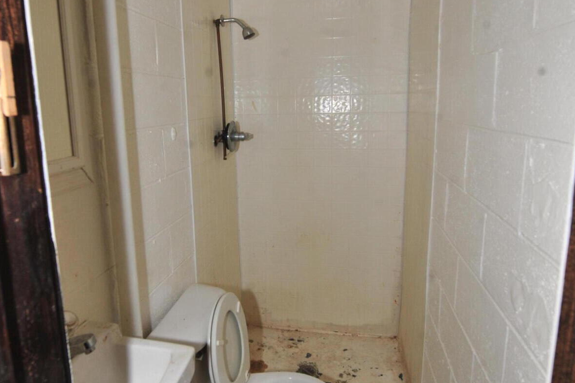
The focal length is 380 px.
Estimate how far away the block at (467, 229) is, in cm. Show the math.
Edges: (446, 185), (480, 271)
Physical size ≈ 29.1 cm
Apparent size = √((480 - 446)² + (271 - 185)²) = 92 px
Distance from the camera = focal length · physical size / apparent size = 380 · 29.1 / 92 = 120.2 cm
